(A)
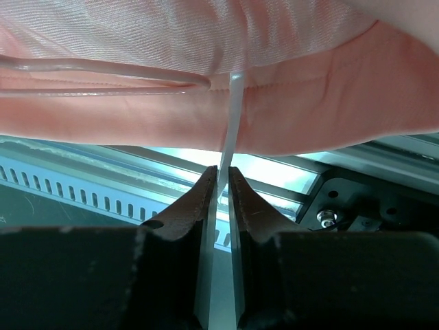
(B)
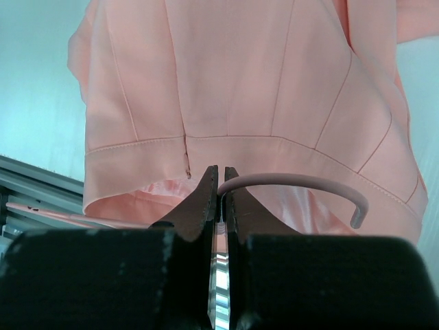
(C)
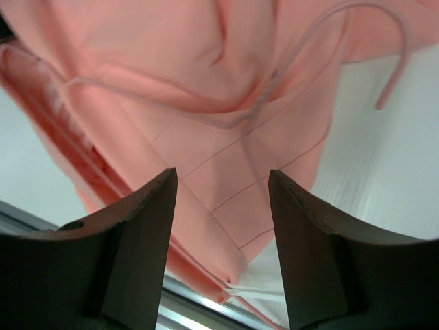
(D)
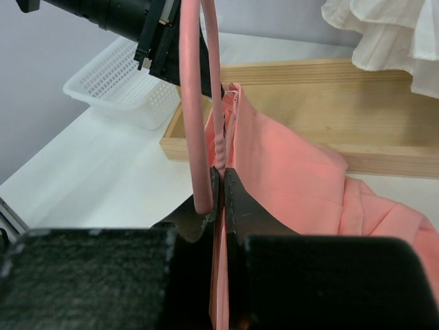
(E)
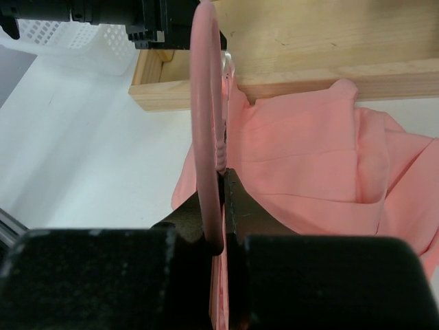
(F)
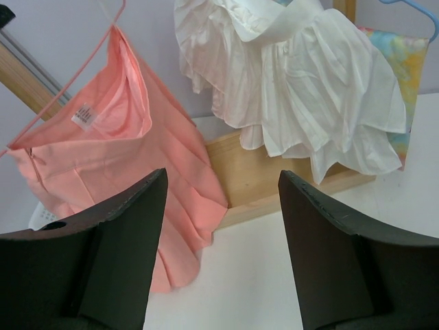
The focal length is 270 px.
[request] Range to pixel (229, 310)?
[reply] about 52.8cm
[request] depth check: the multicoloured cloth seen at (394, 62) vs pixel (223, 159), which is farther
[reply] pixel (223, 159)
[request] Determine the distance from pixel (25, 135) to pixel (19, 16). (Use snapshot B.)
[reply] about 13.5cm
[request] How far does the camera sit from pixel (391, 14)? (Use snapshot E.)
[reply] about 36.8cm
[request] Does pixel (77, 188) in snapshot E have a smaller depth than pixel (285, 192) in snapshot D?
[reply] no
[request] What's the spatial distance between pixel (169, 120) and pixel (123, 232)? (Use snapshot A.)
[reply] about 13.0cm
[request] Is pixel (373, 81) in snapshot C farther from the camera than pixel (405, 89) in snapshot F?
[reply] no
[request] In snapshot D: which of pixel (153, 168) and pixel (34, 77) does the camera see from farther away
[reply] pixel (34, 77)
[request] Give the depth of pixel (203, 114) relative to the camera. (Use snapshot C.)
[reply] about 21.1cm
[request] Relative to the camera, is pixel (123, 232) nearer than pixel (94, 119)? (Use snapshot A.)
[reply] yes
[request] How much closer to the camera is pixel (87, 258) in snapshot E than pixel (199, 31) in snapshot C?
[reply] 15.0cm
